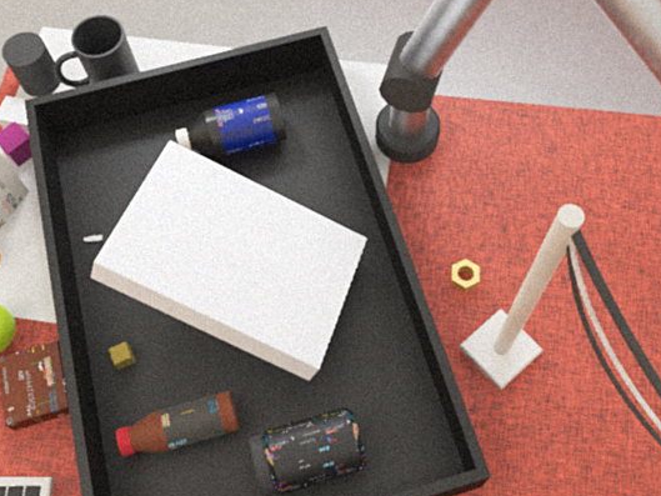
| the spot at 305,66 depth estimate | 110 centimetres |
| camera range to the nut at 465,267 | 97 centimetres |
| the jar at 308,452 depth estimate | 83 centimetres |
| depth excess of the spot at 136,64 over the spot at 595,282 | 44 centimetres |
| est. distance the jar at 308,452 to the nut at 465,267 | 30 centimetres |
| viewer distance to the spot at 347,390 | 92 centimetres |
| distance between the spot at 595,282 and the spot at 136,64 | 71 centimetres |
